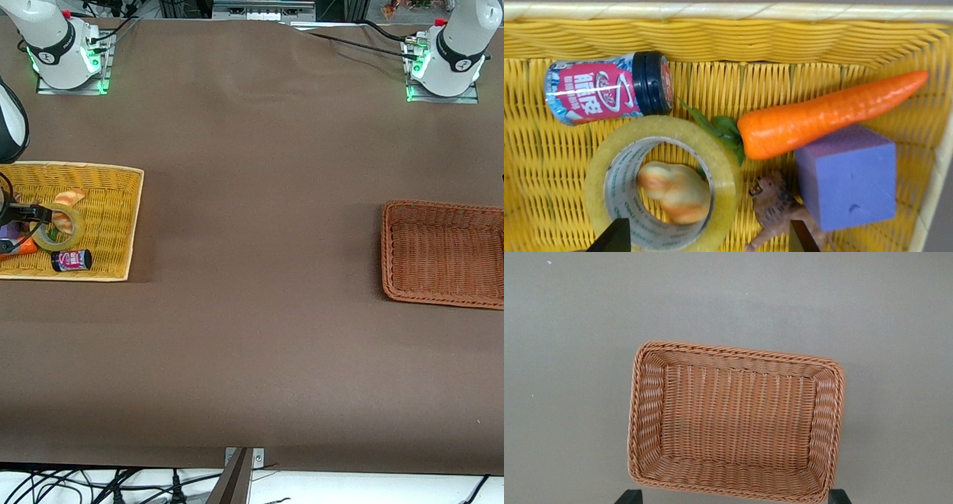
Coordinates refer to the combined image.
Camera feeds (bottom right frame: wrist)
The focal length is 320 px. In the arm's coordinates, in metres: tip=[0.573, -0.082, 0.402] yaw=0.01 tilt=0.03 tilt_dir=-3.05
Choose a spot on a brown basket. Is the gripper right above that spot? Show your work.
Brown basket: pixel (738, 351)
Where the gripper would land: (756, 392)
Gap right in the picture ≈ -0.024 m
Gap up in the picture ≈ 0.073 m
Picture right, in the arm's axes = (cos(yaw), sin(yaw)) = (cos(0.01), sin(0.01)) = (1.000, 0.010)
Picture up, in the arm's axes = (-sin(yaw), cos(yaw)) = (-0.010, 1.000)
Move = gap right · picture right + gap up · picture up = -0.024 · (1.000, 0.010) + 0.073 · (-0.010, 1.000) = (-0.025, 0.073) m
Goal = tip + move = (0.573, -0.082) + (-0.025, 0.073) = (0.548, -0.009) m
Distance to move = √((-0.025)² + 0.073²) = 0.077 m
Lined up (within 0.02 m)? 0.077 ≥ 0.02, so no
